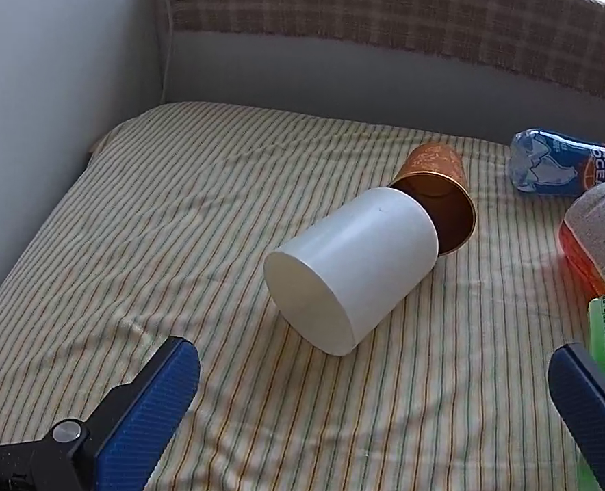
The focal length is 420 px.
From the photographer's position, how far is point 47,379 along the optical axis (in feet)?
0.758

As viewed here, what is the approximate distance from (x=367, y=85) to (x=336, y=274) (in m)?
0.395

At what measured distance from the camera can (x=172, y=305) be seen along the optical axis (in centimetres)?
28.0

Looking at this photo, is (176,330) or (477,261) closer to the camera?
(176,330)

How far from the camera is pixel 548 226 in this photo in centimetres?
34.1

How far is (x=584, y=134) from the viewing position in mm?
486

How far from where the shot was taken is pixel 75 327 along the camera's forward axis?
259mm

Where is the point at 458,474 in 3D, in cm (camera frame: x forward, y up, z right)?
(19.5, -12.7, 8.0)

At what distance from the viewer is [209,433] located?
0.215m

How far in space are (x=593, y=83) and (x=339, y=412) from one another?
1.723ft

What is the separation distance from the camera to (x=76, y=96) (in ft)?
1.383

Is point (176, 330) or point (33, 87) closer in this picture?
point (176, 330)

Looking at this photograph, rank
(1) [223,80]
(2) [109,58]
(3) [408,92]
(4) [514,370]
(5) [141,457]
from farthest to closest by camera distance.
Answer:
(1) [223,80] → (3) [408,92] → (2) [109,58] → (4) [514,370] → (5) [141,457]

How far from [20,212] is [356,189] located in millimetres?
348

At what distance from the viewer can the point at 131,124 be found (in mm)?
468

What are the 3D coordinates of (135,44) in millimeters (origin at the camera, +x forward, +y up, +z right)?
(501, 267, -239)

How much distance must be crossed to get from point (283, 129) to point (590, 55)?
410 mm

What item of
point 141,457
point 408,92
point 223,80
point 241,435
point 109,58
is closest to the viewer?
point 141,457

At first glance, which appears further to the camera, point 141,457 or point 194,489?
point 194,489

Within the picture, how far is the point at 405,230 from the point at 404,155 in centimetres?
19.0

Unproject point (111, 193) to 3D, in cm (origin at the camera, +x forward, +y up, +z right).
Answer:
(36.6, 4.6, -18.1)

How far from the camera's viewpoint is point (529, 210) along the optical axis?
357 mm

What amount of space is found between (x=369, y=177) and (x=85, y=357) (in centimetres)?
28.5
